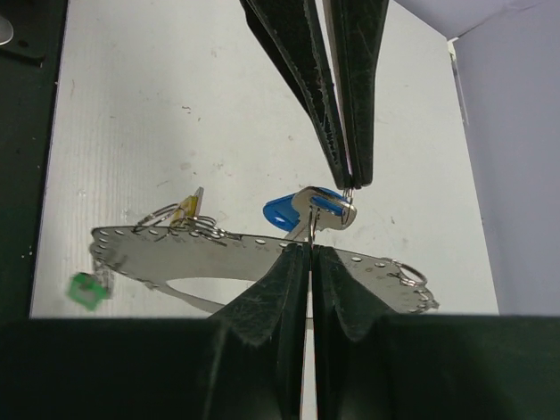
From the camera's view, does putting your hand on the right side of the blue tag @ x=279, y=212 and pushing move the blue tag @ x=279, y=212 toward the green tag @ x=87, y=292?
Yes.
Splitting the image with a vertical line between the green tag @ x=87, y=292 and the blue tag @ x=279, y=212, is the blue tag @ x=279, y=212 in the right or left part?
Right.
